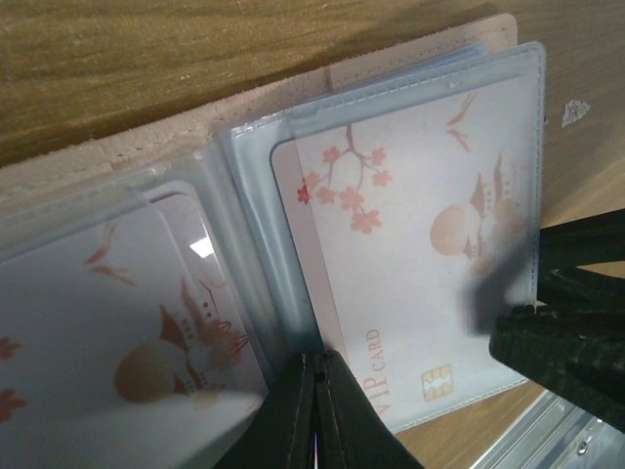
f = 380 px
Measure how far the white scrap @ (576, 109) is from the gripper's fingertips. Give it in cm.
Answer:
13.0 cm.
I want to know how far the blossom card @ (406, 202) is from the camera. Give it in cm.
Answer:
8.1 cm.
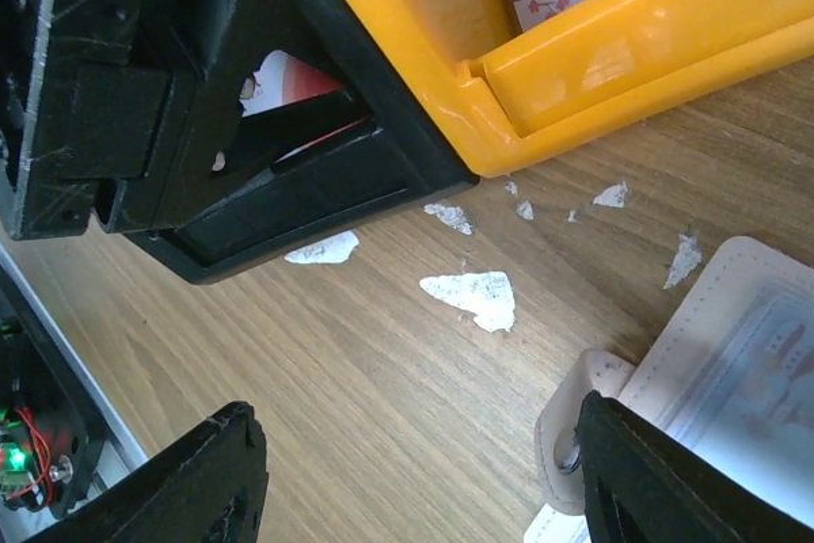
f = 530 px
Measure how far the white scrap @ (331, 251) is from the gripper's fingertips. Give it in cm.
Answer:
11.2 cm.
